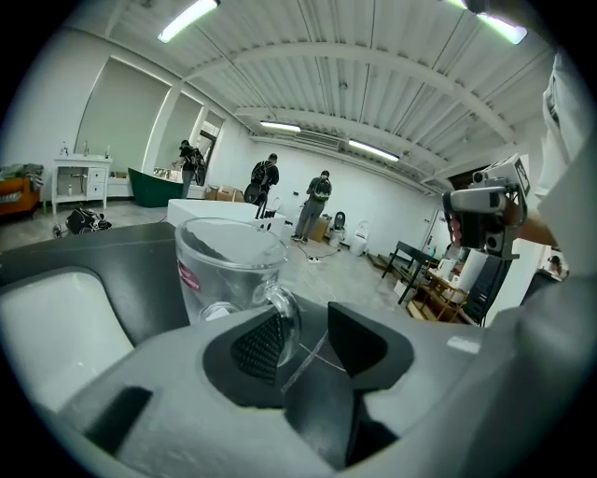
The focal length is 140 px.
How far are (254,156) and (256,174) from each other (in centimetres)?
257.7

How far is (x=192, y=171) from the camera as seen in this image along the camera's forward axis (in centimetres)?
255.1

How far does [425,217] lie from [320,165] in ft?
12.74

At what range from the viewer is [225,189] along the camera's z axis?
3606 mm

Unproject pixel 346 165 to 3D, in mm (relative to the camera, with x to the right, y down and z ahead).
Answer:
(1387, -2240, 4087)

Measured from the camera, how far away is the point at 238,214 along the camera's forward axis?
1.43 m

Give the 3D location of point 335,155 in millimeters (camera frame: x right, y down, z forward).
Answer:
(973, -2414, 3811)

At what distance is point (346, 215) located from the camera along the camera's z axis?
4.32m

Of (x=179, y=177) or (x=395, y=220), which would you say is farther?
(x=395, y=220)

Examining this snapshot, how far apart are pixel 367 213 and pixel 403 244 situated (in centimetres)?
200.5

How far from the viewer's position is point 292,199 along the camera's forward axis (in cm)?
462.3

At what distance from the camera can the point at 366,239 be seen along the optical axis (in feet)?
13.36

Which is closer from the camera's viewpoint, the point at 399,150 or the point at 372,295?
the point at 372,295

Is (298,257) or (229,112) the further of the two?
(229,112)

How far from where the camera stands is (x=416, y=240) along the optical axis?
3930 millimetres

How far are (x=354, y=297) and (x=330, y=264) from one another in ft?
2.95

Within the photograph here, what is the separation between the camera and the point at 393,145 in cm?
263.2

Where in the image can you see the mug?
[229,272]
